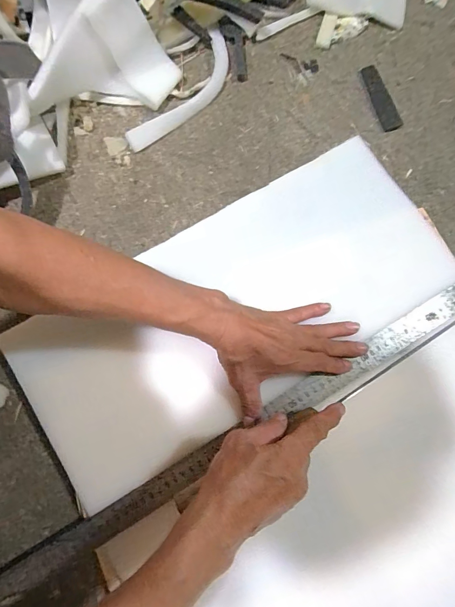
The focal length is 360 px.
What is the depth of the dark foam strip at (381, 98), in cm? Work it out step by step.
Edge pixels: (364, 67), (394, 130)
Real span ≈ 9.8 cm
Span in the image = √((394 − 364)² + (130 − 67)²) = 70 px
Distance = focal length × real span ÷ span in the image = 360 × 9.8 ÷ 70 = 50.4 cm
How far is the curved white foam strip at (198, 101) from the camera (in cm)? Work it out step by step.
Edge pixels: (224, 38), (132, 151)
Real span ≈ 20.0 cm
Span in the image = √((224 − 132)² + (151 − 38)²) = 146 px
Distance = focal length × real span ÷ span in the image = 360 × 20.0 ÷ 146 = 49.3 cm
